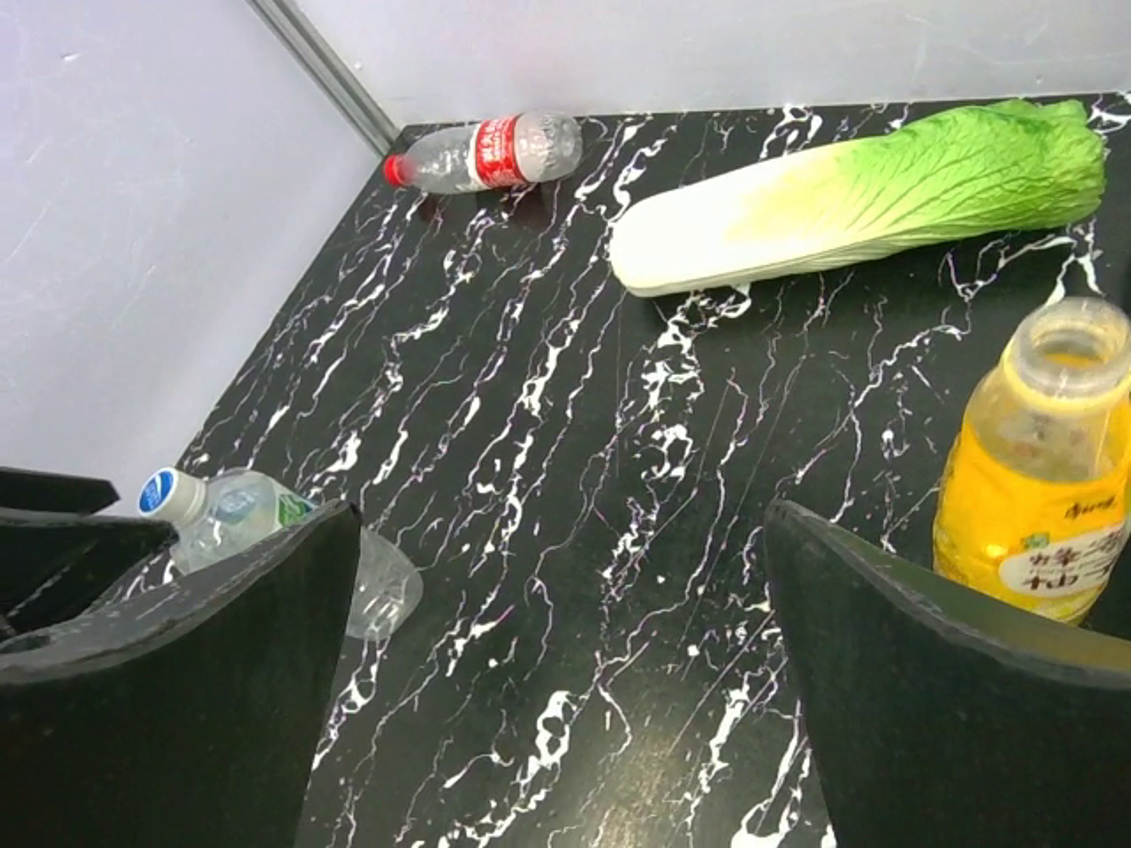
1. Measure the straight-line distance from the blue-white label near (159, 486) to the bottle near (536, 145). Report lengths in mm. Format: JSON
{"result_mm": 443}
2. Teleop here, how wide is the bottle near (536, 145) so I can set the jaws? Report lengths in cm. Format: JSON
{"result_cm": 5.8}
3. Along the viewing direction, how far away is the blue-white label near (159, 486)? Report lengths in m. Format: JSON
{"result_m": 0.370}
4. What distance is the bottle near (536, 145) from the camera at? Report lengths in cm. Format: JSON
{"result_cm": 64.1}
